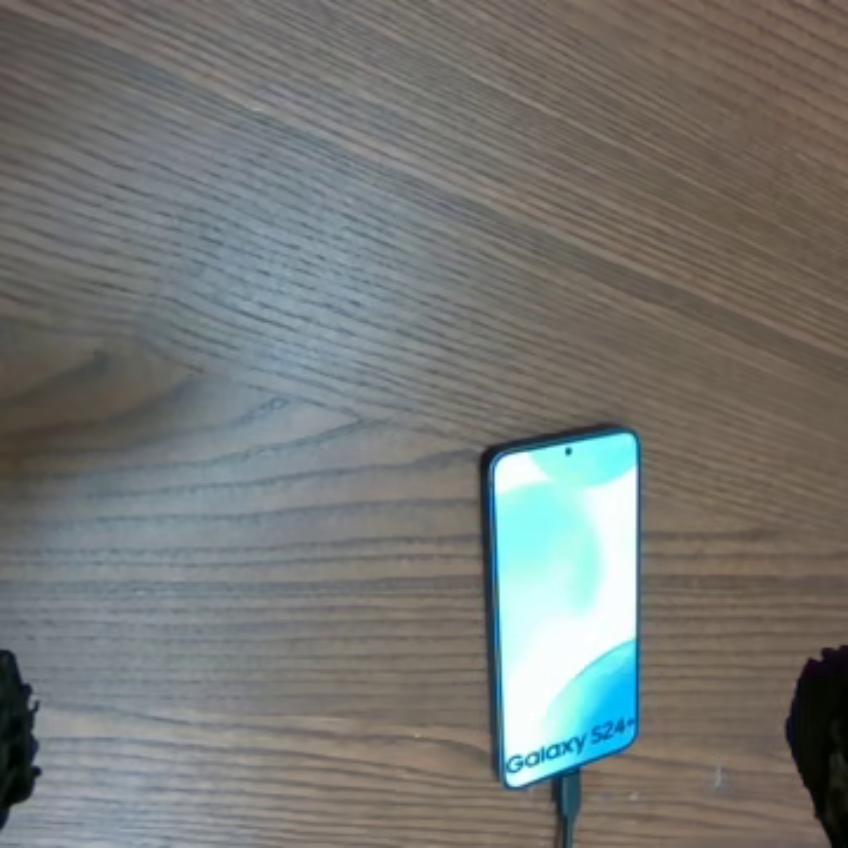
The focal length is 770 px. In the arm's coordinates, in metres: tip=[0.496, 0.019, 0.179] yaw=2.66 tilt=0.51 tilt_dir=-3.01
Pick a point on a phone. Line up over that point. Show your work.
Phone: at (561, 479)
Spot straight below the gripper: (169, 439)
Error right in the image ≈ 0.154 m
Error up in the image ≈ -0.025 m
Image right, in the arm's axes = (cos(yaw), sin(yaw)) = (cos(2.66), sin(2.66)) = (-0.886, 0.463)
Image up, in the arm's axes = (-sin(yaw), cos(yaw)) = (-0.463, -0.886)
Move = error right × image right + error up × image up = 0.154 × (-0.886, 0.463) + (-0.025) × (-0.463, -0.886) = (-0.125, 0.093) m
New position = tip + move = (0.496, 0.019) + (-0.125, 0.093) = (0.371, 0.112) m
Distance to move = √((-0.125)² + 0.093²) = 0.156 m
Lined up already (within 0.02 m)? 0.156 ≥ 0.02, so no
